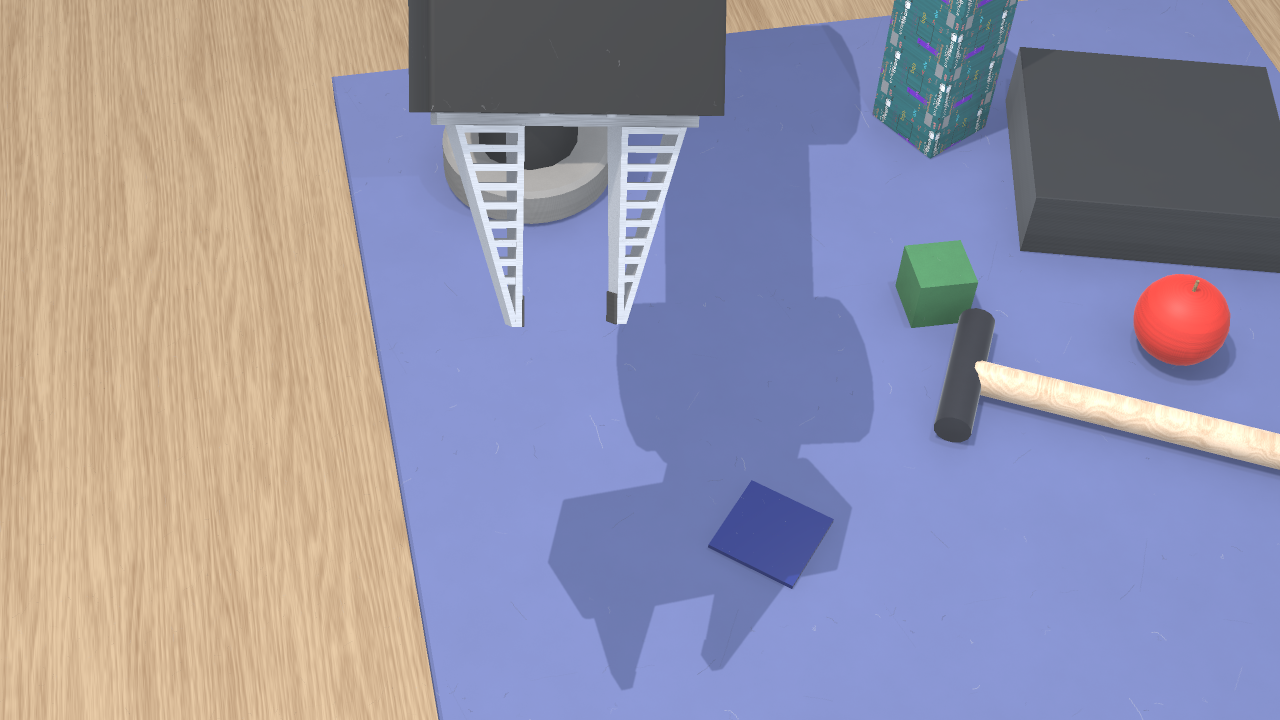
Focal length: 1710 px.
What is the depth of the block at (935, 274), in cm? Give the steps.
Actual span ~ 6.1 cm
Endpoints: (932, 243), (940, 324)
Apparent span = sqrt((940 - 932)**2 + (324 - 243)**2) = 81 px
Distance = focal length * actual span / apparent span = 1710 * 6.1 / 81 = 128.8 cm
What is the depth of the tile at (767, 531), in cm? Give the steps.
Actual span ~ 6.2 cm
Endpoints: (730, 513), (812, 554)
Apparent span = sqrt((812 - 730)**2 + (554 - 513)**2) = 92 px
Distance = focal length * actual span / apparent span = 1710 * 6.2 / 92 = 115.2 cm
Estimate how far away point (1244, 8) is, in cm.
273.9
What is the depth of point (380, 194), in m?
1.359
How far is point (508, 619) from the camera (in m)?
1.107
